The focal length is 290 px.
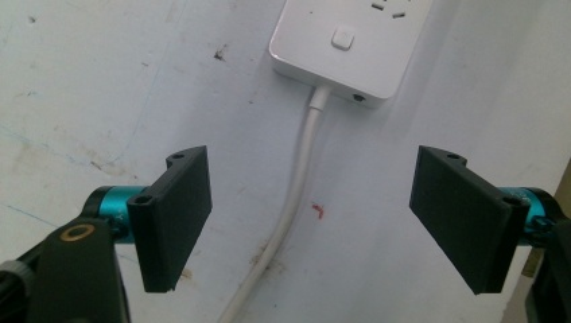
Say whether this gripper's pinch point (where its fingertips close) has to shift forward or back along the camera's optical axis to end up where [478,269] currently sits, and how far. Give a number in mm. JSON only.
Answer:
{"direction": "back", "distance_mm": 37}

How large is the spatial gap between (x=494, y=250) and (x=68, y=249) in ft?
0.317

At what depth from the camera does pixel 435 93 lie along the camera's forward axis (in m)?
0.207

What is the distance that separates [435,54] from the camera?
0.207 m

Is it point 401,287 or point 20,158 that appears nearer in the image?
point 401,287

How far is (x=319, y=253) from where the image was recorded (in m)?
0.211

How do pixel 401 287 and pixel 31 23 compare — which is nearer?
pixel 401 287

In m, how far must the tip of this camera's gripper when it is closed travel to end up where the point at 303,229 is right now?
0.107

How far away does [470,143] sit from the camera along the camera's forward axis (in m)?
0.205

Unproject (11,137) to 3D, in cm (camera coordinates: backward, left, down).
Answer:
(-23.1, 21.8, -1.9)

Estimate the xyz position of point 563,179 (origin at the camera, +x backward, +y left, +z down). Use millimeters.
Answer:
(-200, -192, 12)

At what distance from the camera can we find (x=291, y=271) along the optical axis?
0.696 ft

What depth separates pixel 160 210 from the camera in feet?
0.231

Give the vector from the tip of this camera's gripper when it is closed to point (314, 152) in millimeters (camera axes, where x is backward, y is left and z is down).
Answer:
(-99, -11, -14)

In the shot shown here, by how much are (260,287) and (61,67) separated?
230mm

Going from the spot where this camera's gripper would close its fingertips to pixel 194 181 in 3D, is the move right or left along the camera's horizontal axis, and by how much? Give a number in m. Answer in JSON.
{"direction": "left", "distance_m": 0.039}

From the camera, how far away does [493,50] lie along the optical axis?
20.5cm

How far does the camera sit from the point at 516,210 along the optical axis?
68 millimetres

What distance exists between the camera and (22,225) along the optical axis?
0.750 ft

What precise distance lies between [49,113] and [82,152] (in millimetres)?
42

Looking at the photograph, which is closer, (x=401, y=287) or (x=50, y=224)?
(x=401, y=287)

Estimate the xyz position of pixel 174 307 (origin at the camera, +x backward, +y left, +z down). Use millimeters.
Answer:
(-218, 84, 110)

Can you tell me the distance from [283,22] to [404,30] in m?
0.076

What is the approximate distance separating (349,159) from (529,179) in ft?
0.412

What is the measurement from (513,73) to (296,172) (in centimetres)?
16.8
